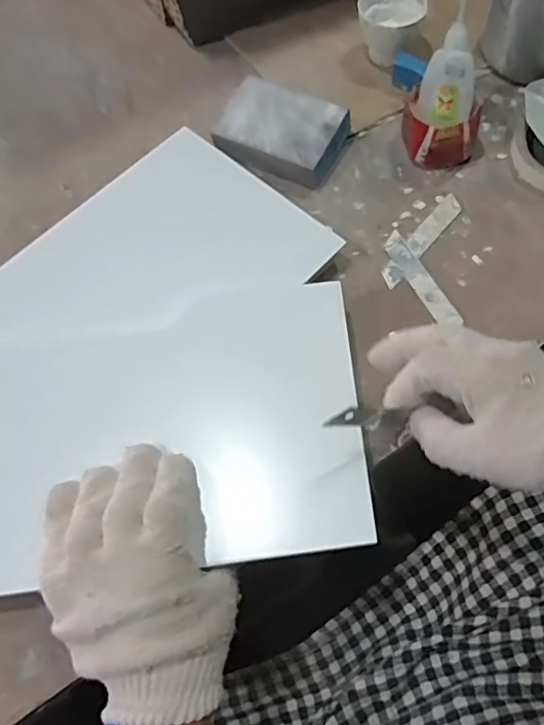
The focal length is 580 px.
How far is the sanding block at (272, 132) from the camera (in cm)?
48.7
